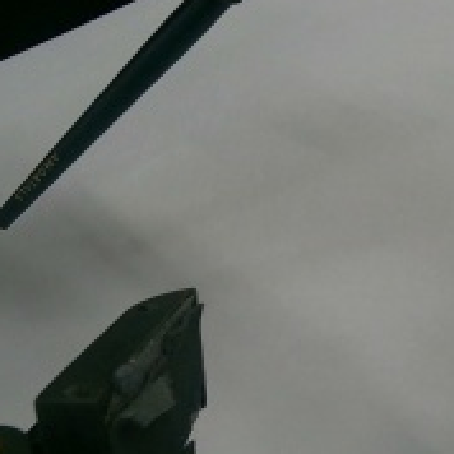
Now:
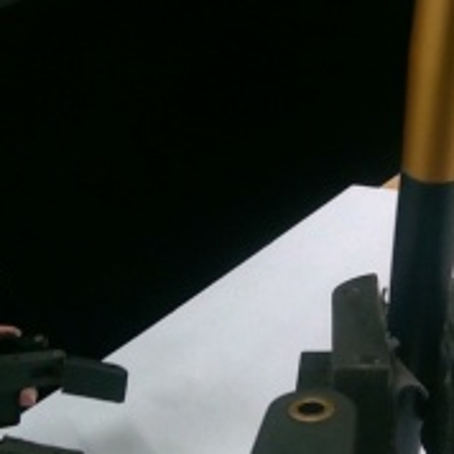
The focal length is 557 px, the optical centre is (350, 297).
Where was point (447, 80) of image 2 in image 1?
moved
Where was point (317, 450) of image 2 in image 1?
on the gripper
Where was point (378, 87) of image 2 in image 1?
out of view
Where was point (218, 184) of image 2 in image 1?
out of view
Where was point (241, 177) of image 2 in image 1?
out of view
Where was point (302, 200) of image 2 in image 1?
out of view
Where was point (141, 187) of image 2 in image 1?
out of view
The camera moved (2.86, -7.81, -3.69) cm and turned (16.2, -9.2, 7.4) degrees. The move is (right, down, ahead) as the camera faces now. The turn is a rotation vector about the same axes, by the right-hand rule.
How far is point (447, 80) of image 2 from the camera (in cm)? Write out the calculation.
Match in image 1: it moved, so can't triangulate
Depth by eye ≈ 6.8 cm
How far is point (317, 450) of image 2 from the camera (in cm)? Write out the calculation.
Match in image 1: it moves with the camera, so can't triangulate
Depth by eye ≈ 6.5 cm
